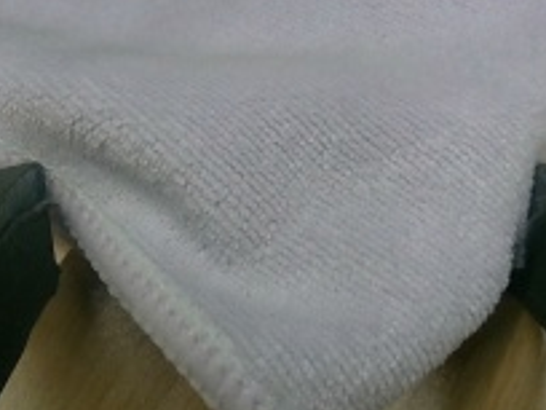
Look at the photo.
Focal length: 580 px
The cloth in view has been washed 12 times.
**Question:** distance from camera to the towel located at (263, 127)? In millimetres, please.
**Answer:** Roughly 96 millimetres.

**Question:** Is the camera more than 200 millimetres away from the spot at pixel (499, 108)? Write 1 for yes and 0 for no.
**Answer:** 0

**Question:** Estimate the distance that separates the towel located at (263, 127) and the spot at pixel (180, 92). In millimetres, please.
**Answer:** Roughly 16 millimetres.

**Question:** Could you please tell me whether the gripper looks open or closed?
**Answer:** The gripper looks open, with its two dark fingers apart at the left and right edges.

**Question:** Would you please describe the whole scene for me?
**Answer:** A pale grey, ribbed cloth with a stitched edge fills most of the view. Dark gripper fingers show at the left and right edges, and a light brown, wood-like surface is visible below. The picture is rather soft and blurry.

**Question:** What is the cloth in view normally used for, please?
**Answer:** Wiping and drying things.

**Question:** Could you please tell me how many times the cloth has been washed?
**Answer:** The cloth has been washed 12 times.

